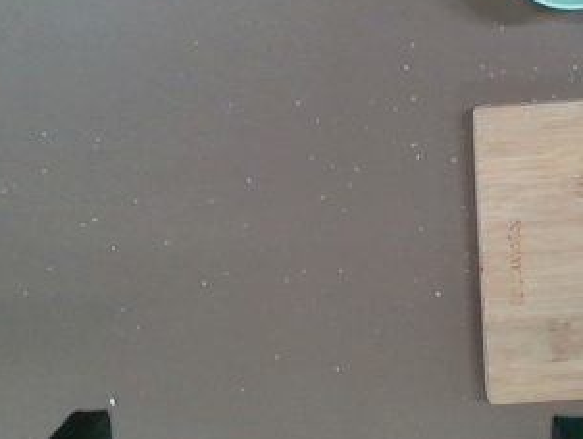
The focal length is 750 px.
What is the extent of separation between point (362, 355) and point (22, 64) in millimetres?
348

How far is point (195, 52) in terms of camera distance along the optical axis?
0.57m

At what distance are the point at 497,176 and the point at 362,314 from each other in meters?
0.16

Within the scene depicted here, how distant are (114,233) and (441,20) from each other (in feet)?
1.00

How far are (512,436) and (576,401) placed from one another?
60 millimetres

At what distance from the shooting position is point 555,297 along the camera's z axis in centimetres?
56.2

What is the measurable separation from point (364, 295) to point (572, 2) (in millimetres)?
273

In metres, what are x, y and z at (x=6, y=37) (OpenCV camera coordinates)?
(-0.213, -0.139, 0.584)

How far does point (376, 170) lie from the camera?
57.0 cm

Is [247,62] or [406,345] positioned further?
[406,345]

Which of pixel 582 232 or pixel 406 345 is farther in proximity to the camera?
pixel 406 345

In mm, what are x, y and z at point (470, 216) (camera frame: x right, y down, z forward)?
(139, -2, 568)

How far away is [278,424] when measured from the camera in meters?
0.64

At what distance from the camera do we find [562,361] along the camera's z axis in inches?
22.58

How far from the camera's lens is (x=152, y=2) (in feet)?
1.84

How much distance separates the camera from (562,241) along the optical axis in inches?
21.62

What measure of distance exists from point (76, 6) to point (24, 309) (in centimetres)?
24.7

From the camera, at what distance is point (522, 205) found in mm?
546

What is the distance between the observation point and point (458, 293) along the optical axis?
58.6cm

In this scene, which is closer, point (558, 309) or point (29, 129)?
point (558, 309)

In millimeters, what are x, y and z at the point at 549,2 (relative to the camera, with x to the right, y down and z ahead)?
(173, -145, 473)
